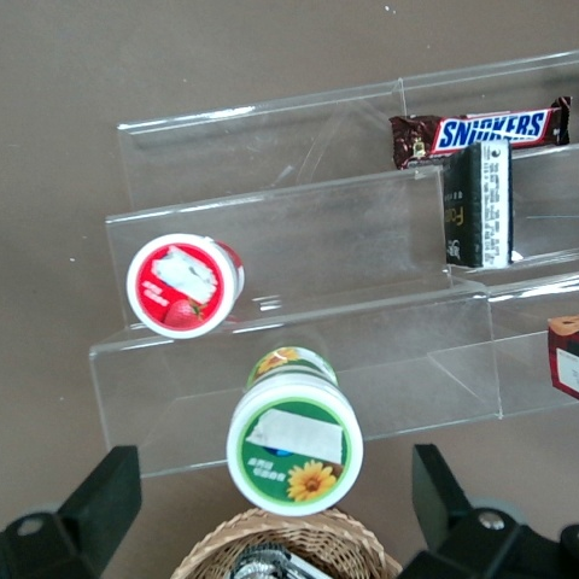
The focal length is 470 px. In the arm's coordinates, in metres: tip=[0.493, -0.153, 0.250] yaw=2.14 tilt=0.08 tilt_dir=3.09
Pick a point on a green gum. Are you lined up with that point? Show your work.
Green gum: at (296, 442)
Where the gripper would land: (279, 422)
Gap right in the image ≈ 0.007 m
Gap up in the image ≈ -0.008 m
Image right, in the arm's axes = (cos(yaw), sin(yaw)) = (cos(2.14), sin(2.14)) = (-0.539, 0.842)
Image up, in the arm's axes = (-sin(yaw), cos(yaw)) = (-0.842, -0.539)
Move = gap right · image right + gap up · image up = 0.007 · (-0.539, 0.842) + (-0.008) · (-0.842, -0.539) = (0.003, 0.010) m
New position = tip + move = (0.493, -0.153) + (0.003, 0.010) = (0.496, -0.143) m
Length of the move = √(0.003² + 0.010²) = 0.010 m
Lined up (within 0.02 m)? 0.010 < 0.02, so yes
